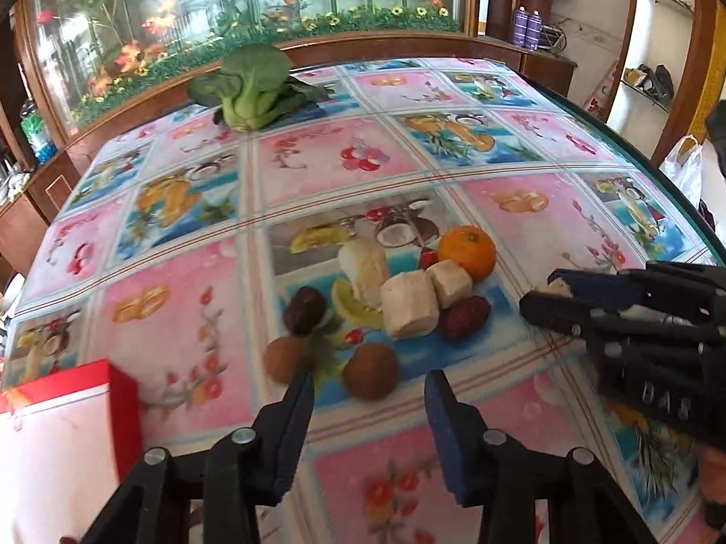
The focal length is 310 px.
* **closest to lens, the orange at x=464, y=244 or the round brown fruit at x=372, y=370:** round brown fruit
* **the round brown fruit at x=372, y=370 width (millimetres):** 23
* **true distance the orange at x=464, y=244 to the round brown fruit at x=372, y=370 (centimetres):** 7.8
